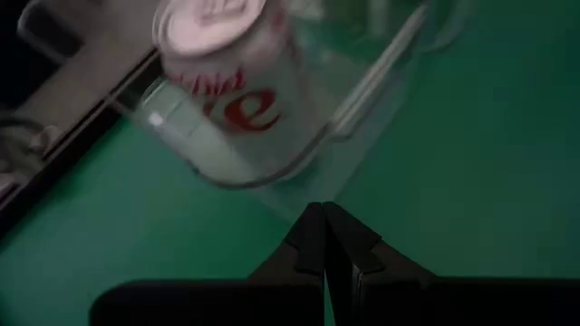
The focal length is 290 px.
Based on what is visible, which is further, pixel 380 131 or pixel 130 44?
pixel 130 44

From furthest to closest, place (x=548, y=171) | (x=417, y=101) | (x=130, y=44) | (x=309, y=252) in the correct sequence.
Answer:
(x=130, y=44), (x=417, y=101), (x=548, y=171), (x=309, y=252)

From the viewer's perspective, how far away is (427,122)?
22.3cm

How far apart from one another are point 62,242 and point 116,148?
97 millimetres

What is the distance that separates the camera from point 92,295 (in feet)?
0.768

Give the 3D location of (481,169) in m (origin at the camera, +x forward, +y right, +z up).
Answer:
(0.199, 0.130, -0.003)

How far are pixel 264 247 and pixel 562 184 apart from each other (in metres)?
0.200

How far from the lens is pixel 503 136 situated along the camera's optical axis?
8.06 inches

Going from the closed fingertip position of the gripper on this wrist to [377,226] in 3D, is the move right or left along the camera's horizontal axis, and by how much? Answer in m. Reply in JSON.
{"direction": "right", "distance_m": 0.049}

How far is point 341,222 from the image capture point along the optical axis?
0.086 metres

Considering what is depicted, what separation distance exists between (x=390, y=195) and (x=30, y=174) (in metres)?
0.331

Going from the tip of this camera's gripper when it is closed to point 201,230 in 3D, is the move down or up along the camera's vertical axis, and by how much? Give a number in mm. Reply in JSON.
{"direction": "down", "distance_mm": 32}

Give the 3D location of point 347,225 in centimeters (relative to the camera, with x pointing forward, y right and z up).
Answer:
(8.4, 1.6, -1.7)

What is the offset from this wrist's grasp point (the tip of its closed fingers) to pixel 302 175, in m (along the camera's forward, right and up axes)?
(0.121, -0.002, 0.012)

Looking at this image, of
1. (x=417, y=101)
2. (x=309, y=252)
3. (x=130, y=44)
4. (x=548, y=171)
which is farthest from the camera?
(x=130, y=44)

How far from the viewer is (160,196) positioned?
0.256 m

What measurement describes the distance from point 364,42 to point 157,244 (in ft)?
0.829

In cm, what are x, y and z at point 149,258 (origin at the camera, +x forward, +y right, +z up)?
(23.4, -11.4, -7.5)

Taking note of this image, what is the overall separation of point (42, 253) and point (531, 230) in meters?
0.386

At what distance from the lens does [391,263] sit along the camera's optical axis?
2.47 inches

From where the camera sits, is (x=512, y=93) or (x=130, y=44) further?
(x=130, y=44)

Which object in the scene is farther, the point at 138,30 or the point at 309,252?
the point at 138,30

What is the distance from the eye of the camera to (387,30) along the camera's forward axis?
267 millimetres

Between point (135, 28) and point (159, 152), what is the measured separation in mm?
191

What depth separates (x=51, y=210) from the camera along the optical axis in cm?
28.1

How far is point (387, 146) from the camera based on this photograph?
0.733ft

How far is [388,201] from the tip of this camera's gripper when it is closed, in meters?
0.113
